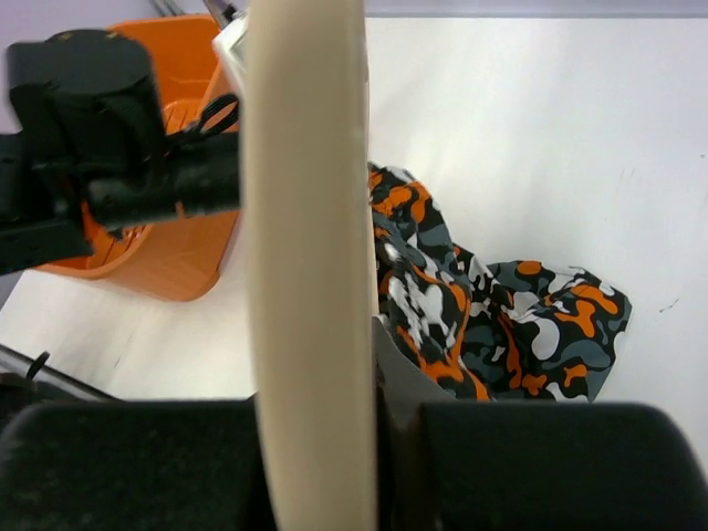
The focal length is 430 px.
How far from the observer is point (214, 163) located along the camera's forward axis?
0.288m

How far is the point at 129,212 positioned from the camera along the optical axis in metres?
0.280

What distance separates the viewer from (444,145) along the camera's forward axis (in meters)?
0.594

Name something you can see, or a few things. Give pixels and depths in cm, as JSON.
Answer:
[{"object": "shorts", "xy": [487, 321], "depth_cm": 47.8}]

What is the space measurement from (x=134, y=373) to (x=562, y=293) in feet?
1.830

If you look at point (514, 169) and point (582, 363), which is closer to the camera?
point (582, 363)

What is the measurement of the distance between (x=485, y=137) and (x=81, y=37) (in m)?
0.480

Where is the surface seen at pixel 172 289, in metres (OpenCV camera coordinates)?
(-0.238, 0.024, 0.551)

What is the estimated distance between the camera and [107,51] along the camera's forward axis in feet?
0.731

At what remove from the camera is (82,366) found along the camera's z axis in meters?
0.623

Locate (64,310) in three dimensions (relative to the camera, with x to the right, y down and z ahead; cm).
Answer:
(-46.1, 6.3, 67.2)

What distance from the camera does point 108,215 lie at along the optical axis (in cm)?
27.6

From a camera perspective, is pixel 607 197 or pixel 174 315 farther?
pixel 174 315

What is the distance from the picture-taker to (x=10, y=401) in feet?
1.577

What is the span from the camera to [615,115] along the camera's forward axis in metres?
0.543

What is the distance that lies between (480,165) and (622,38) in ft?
0.878

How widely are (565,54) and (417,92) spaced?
20.9cm

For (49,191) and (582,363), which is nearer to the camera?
(49,191)
